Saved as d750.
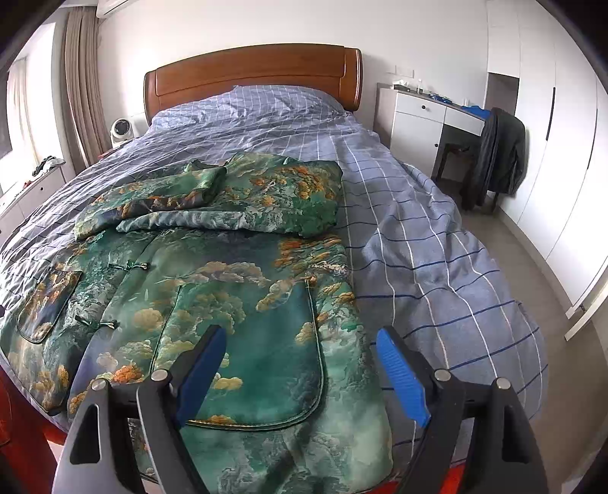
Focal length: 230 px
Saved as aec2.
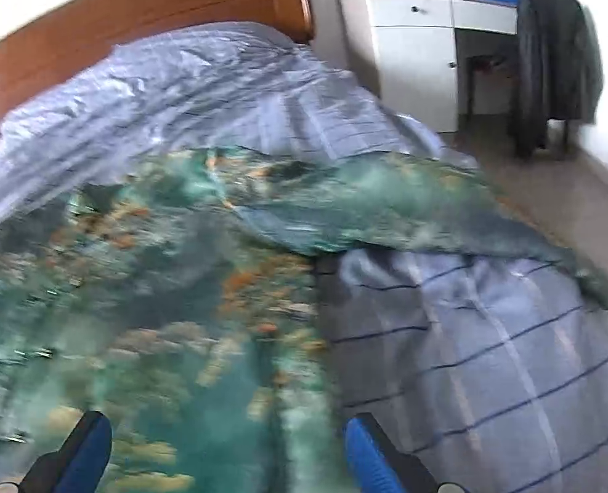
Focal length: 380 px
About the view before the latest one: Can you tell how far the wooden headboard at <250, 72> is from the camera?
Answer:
~1290 mm
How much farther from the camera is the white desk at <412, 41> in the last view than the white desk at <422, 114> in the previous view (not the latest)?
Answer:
260 mm
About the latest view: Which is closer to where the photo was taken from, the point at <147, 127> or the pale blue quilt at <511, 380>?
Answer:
the pale blue quilt at <511, 380>
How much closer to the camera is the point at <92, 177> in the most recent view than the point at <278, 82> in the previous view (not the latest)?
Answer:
670 mm
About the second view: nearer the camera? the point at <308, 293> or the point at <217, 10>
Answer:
the point at <308, 293>
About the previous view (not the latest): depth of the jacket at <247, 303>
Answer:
~209 mm
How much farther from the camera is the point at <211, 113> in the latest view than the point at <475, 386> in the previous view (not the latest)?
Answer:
788 mm
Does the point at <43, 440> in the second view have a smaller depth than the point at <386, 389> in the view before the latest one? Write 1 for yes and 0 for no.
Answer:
0
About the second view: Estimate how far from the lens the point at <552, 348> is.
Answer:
~232 mm
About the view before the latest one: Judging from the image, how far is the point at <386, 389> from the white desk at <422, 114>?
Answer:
~1734 mm
